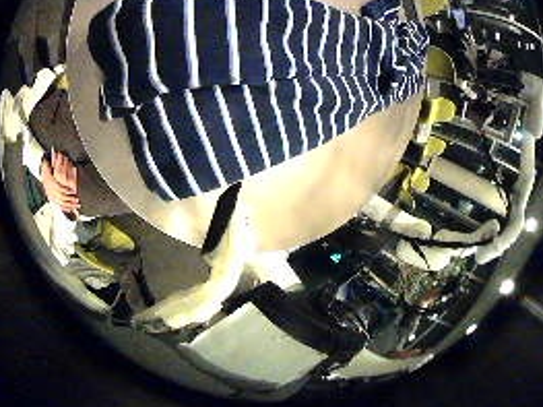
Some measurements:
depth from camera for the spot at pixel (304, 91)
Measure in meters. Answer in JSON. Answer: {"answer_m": 0.126}
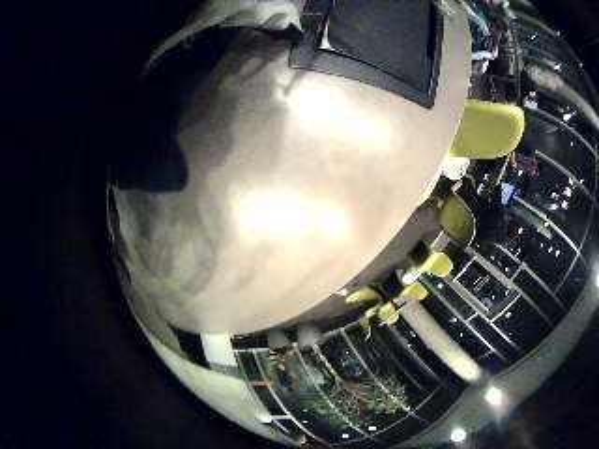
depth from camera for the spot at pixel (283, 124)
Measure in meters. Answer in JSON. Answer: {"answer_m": 0.069}
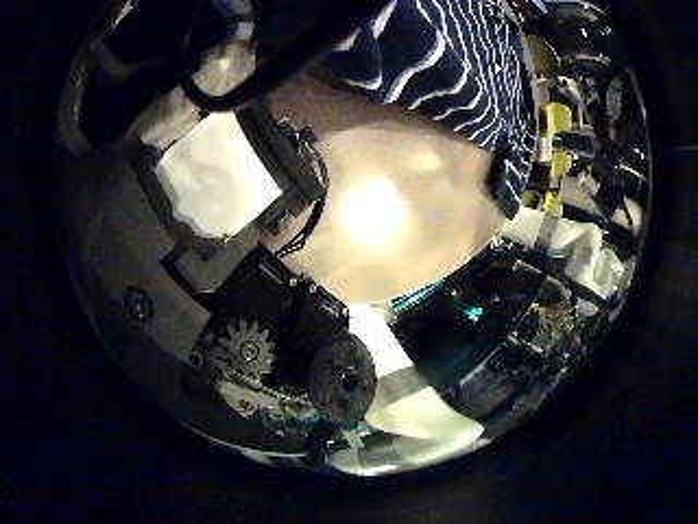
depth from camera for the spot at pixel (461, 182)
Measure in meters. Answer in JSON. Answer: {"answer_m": 0.161}
